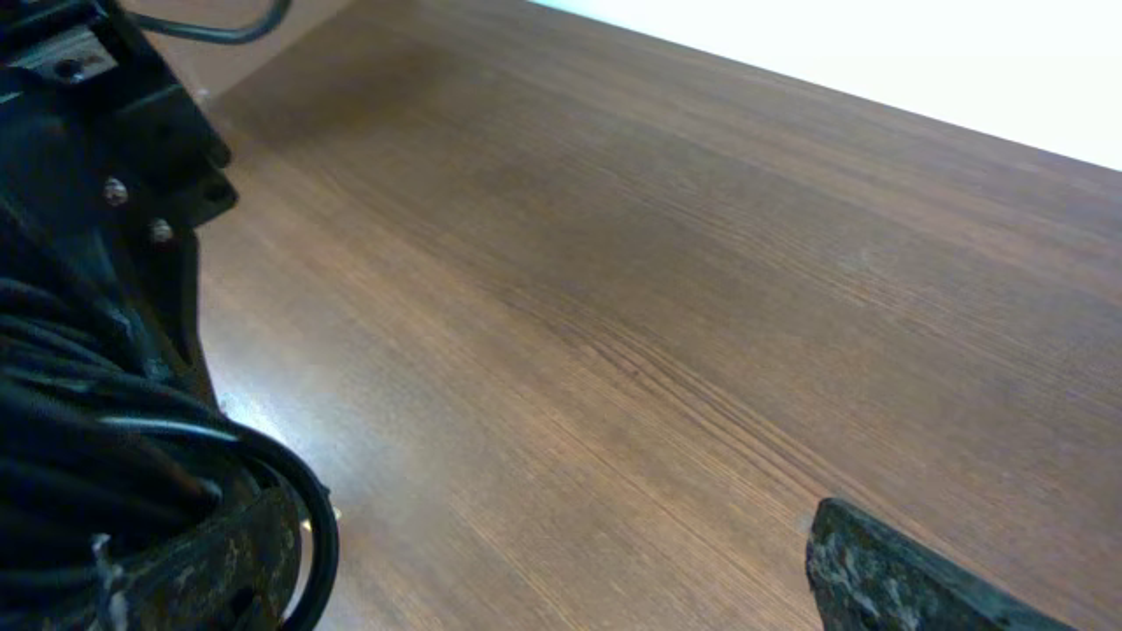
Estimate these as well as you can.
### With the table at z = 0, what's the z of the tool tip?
0.341 metres

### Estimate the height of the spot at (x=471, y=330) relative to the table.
0.000 metres

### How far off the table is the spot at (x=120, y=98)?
0.364 metres

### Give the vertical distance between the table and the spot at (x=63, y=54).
0.380 metres

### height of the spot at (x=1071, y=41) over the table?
0.102 metres

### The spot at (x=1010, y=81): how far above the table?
0.058 metres

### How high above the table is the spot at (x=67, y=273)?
0.358 metres

